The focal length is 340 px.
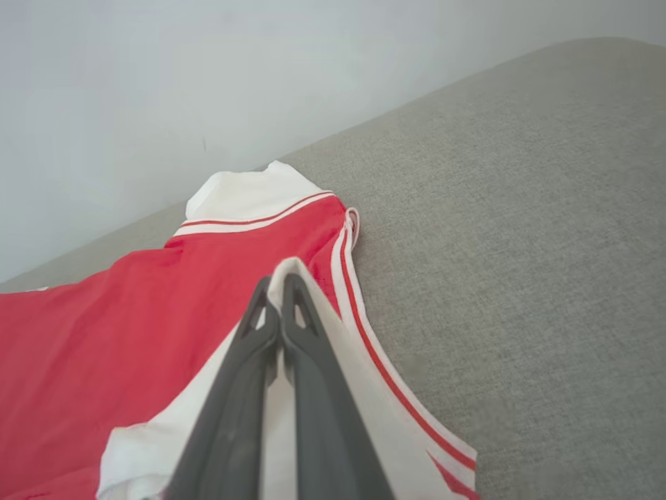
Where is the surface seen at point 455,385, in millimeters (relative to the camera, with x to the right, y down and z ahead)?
(59, 65, 164)

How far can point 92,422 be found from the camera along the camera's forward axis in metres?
0.195

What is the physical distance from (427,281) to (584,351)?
7.9 cm

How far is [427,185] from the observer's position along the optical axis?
0.870ft

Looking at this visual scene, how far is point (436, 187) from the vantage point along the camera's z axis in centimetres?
26.1

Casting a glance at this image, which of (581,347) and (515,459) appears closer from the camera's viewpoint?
(515,459)

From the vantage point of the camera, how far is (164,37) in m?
0.423

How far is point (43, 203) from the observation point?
52.6 centimetres

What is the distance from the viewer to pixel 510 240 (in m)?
0.210

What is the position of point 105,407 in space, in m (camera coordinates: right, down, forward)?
(-0.151, 0.104, 0.200)

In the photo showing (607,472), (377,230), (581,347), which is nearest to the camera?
(607,472)

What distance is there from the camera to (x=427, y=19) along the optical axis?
46.9 centimetres

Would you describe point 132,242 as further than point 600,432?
Yes

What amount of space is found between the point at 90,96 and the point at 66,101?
3.6 centimetres

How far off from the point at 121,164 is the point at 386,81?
42.4 cm

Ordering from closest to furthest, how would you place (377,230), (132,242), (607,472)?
1. (607,472)
2. (377,230)
3. (132,242)

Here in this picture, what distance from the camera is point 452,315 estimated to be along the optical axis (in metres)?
0.188

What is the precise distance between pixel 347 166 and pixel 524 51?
0.378m

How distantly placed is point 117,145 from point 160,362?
16.76 inches

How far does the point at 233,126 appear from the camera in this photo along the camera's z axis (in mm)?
509

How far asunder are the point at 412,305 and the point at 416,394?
2.00 inches

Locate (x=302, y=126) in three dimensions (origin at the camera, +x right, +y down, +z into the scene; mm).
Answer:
(-46, -189, 527)

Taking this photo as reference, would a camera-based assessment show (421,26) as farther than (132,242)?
Yes
